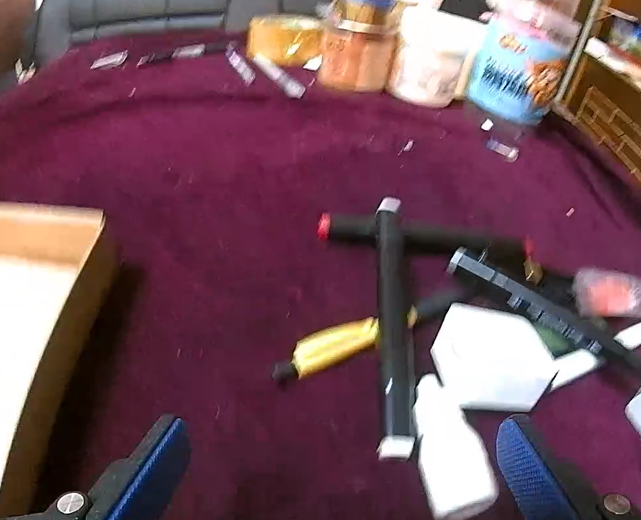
> Estimate how far the white plastic squeeze bottle located at (452, 462) lies from the white end cap located at (396, 448) in the physical scene. Round it.
1 inch
> Which would the camera see as farther away: the white angular block located at (488, 359) or the white plastic squeeze bottle located at (452, 462)?
The white angular block
> delta depth the dark-red velvet tablecloth located at (222, 184) vs the white end cap located at (396, 448)? Round it.
5 inches
> i need the depth for the point at (307, 125)
Round it.
14 inches
> In terms of distance from the camera, does the point at (431, 49) exceed the point at (251, 406)?
Yep
> how far away is the yellow-and-black pen located at (332, 349) from the camera in this shot
Round it.
7 inches
